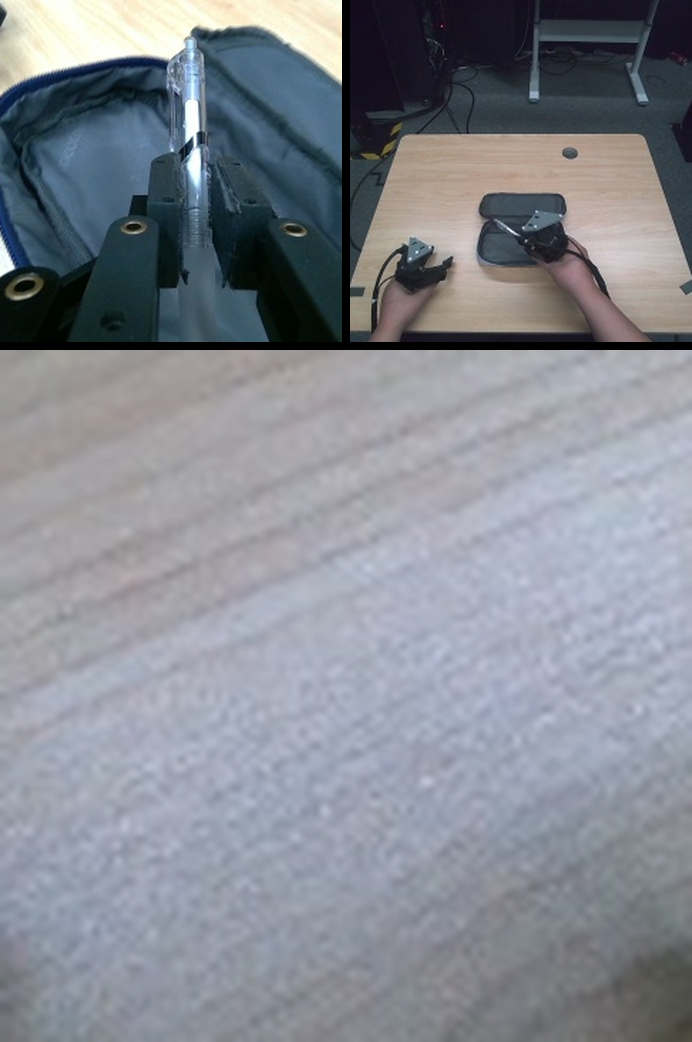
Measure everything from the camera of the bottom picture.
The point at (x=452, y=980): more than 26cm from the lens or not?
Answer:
nope
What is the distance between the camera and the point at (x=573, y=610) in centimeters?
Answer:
I'd say 12.7cm.
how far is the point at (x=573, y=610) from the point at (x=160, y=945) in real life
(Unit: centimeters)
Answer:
Around 4.4cm, point to point.
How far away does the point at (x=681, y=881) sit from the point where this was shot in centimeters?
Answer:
It's roughly 11.6cm from the lens.
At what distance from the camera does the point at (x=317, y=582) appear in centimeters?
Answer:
Its depth is about 12.6cm.
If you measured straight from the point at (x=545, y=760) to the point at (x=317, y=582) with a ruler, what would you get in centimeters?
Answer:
roughly 2.3cm
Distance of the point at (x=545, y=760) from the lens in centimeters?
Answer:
About 12.0cm from the camera.
